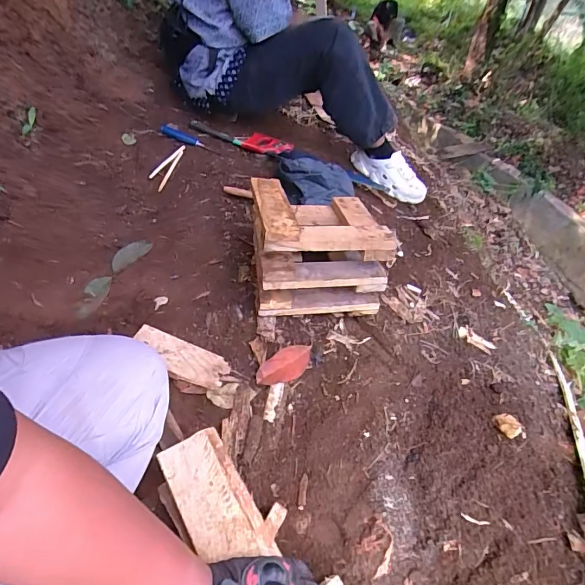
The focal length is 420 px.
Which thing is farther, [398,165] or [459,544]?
[398,165]

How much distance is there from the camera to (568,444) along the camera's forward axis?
34.88 inches

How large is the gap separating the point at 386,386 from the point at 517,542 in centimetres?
29.5

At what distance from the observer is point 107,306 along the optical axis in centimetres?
77.4

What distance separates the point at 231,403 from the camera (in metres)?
0.690

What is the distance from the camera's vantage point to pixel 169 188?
3.515 ft

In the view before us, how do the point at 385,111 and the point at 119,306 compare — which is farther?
the point at 385,111

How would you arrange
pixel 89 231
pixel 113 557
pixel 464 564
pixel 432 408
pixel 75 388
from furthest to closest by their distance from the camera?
pixel 89 231 → pixel 432 408 → pixel 464 564 → pixel 75 388 → pixel 113 557

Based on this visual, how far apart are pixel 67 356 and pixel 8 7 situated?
1015mm

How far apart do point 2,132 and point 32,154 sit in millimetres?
64

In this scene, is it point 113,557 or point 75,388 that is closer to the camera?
point 113,557

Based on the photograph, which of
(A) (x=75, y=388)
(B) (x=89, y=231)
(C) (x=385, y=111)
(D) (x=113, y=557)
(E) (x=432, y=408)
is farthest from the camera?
(C) (x=385, y=111)

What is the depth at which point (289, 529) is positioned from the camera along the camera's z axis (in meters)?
0.581

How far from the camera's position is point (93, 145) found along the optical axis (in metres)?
1.069

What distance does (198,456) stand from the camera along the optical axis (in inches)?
20.77

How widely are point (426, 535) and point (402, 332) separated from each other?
37.5 centimetres

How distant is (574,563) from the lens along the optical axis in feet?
2.132

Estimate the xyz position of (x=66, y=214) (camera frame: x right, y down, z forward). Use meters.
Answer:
(-0.464, -0.161, 0.869)

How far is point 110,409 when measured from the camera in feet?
1.505

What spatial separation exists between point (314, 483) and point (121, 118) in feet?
3.626

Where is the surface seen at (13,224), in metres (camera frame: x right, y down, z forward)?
(-0.517, -0.126, 0.787)

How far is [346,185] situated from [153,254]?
1.728ft

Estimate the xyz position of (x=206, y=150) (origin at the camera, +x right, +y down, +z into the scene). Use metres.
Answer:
(-0.250, -0.412, 1.230)
